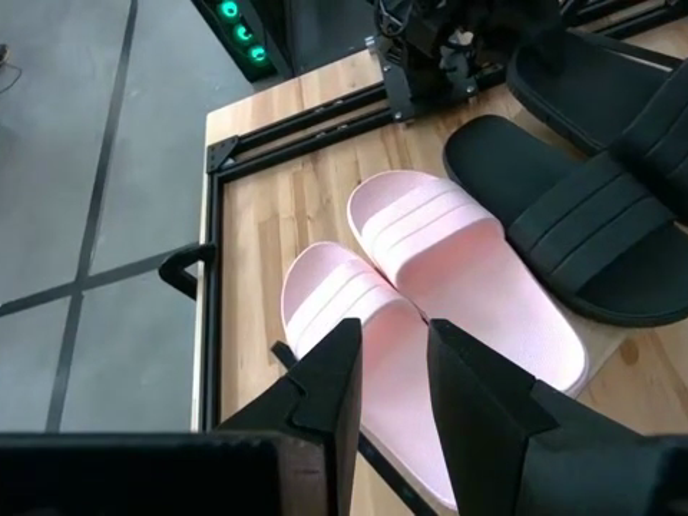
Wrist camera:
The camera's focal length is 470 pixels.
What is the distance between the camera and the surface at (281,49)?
81.0 in, roughly.
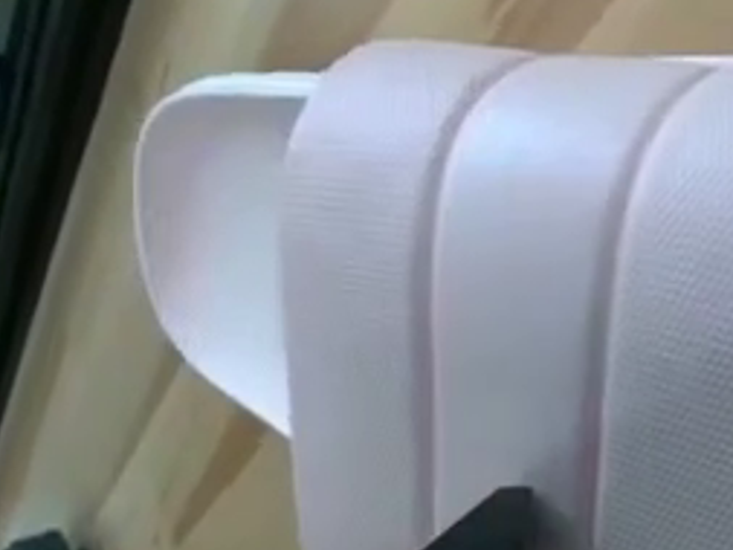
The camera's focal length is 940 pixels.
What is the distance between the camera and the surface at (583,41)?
6.5 in, roughly.
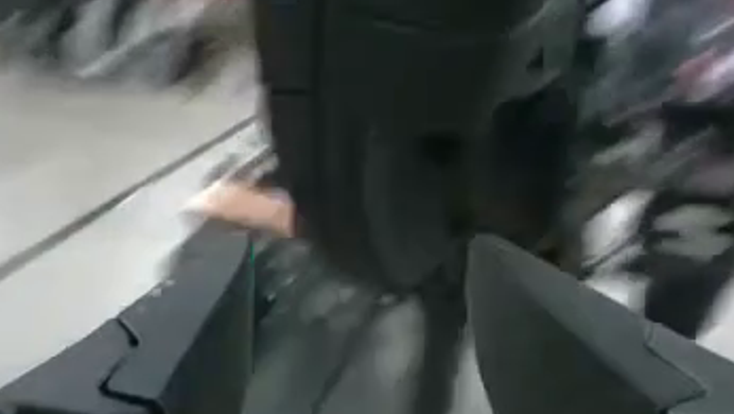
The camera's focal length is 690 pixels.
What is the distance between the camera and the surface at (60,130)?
174.4 in, roughly.
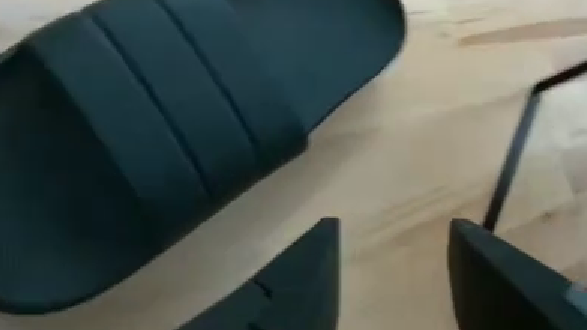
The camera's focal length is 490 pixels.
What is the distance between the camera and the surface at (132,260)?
6.9 in, roughly.
